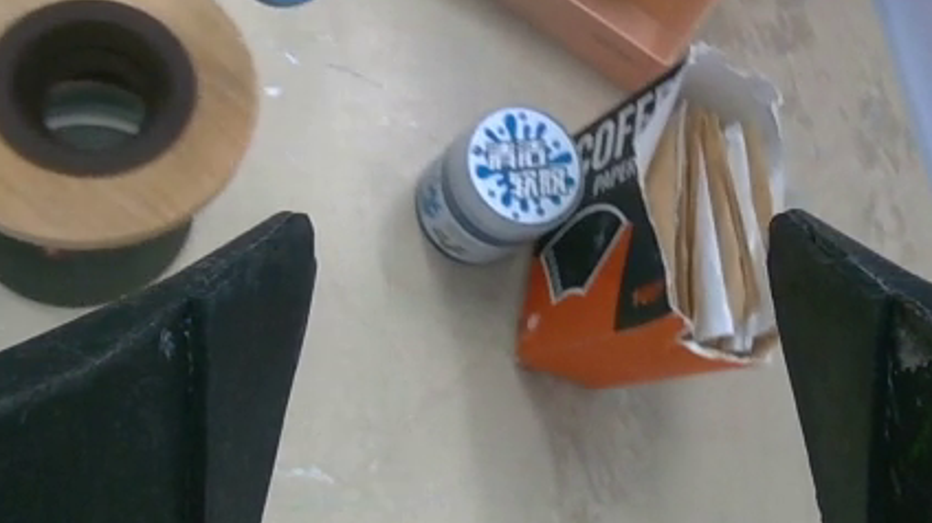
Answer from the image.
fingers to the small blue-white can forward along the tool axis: 16 centimetres
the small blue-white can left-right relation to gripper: Left
